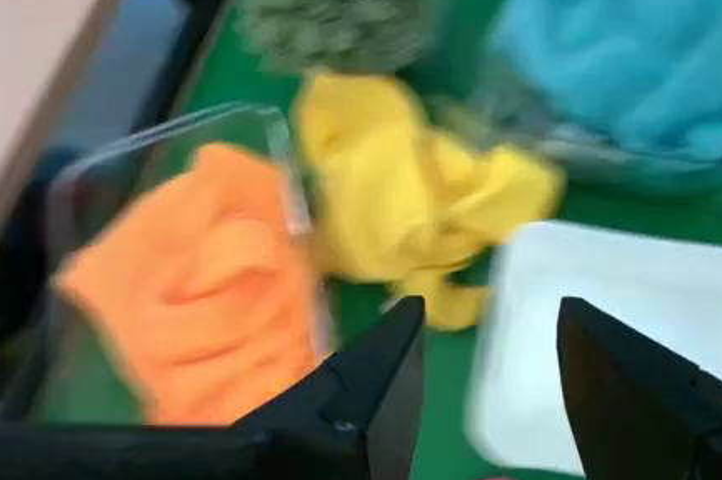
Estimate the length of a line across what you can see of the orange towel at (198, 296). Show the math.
Physical span ≈ 13.5 cm
Edges: (113, 353), (296, 233)
Apparent span = √((296 − 113)² + (353 − 233)²) = 219 px
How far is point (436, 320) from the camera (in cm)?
36.6
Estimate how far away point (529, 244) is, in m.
0.316
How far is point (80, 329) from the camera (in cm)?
42.8
